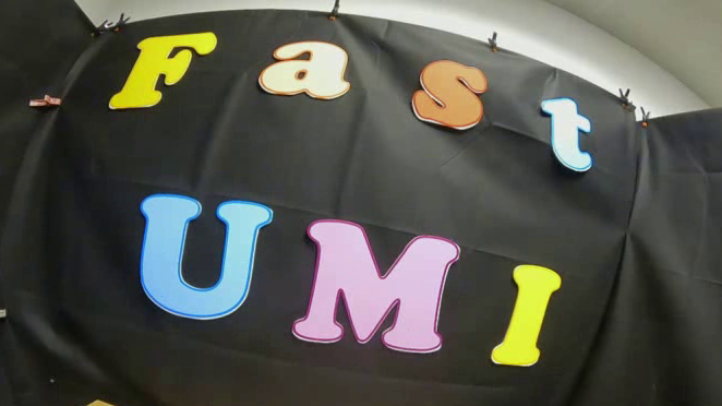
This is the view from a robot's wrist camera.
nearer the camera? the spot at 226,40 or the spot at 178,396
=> The spot at 178,396
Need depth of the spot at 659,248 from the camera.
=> Around 0.747 meters
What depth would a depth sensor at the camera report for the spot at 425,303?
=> Around 0.740 meters
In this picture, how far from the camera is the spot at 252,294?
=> Around 0.720 meters
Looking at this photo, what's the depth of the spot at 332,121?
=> Around 0.813 meters
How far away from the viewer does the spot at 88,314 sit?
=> Around 0.674 meters
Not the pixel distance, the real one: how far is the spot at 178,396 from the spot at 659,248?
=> Around 1.359 meters
